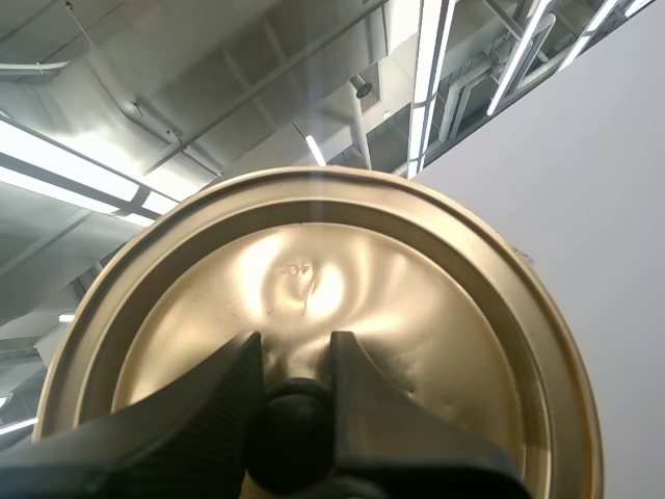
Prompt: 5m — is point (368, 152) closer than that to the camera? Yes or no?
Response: yes

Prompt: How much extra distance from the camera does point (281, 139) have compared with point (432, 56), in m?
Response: approximately 0.50m

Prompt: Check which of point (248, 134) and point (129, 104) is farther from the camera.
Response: point (248, 134)

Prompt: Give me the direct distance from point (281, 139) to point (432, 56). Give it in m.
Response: approximately 0.99m

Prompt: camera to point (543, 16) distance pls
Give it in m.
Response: approximately 2.27m

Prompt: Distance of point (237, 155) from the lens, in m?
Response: approximately 2.13m

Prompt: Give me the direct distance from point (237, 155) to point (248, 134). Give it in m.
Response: approximately 0.16m

